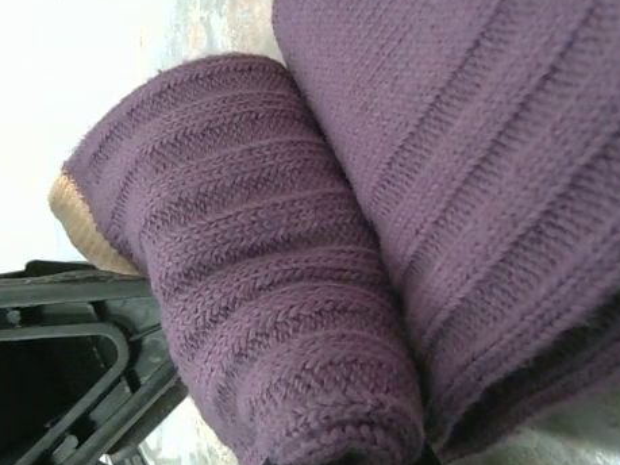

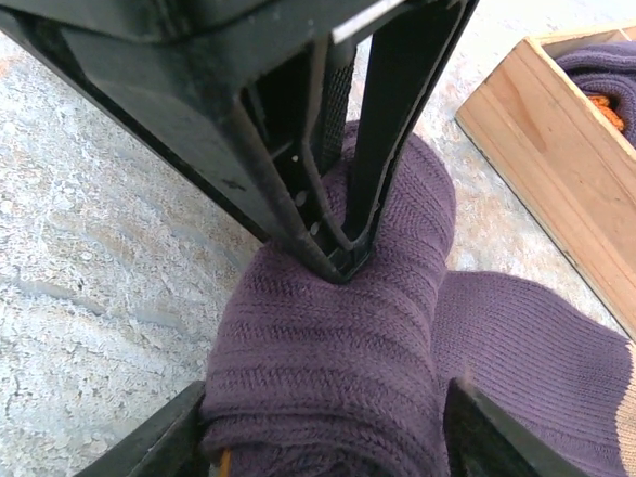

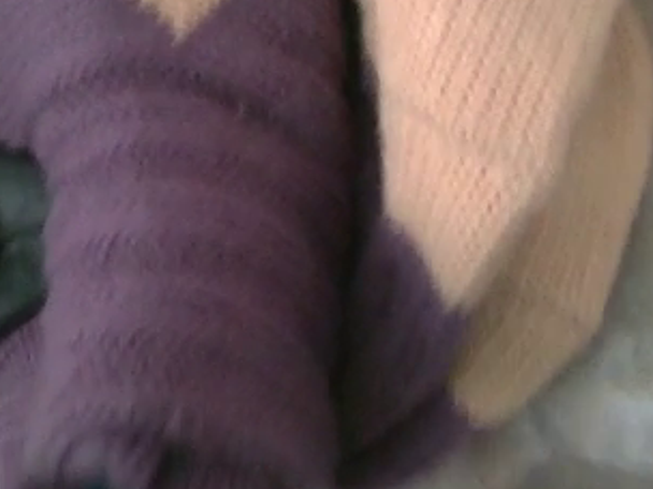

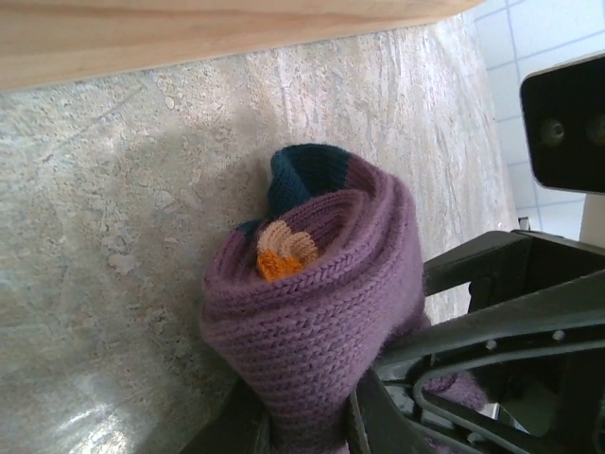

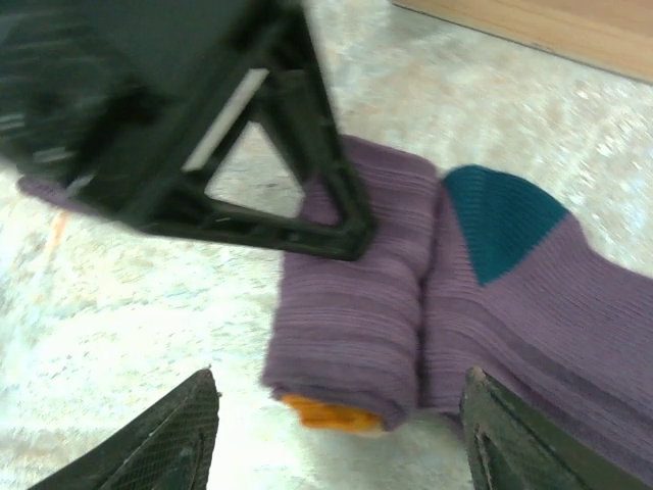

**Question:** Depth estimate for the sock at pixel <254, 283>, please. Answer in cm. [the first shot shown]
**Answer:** Its depth is about 8.6 centimeters.

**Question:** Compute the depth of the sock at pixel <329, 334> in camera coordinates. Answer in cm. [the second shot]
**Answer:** That's 9.1 centimeters.

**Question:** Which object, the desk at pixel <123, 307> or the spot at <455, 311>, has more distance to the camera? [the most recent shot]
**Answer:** I think the desk at pixel <123, 307>.

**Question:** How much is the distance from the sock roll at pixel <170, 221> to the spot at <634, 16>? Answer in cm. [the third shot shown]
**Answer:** ~5.6 centimeters

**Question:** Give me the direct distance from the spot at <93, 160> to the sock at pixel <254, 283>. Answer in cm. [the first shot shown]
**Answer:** Best guess: 4.8 centimeters.

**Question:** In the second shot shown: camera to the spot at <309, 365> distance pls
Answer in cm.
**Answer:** About 8.6 centimeters.

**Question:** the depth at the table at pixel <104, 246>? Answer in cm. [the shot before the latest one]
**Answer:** Looks like 7.8 centimeters.

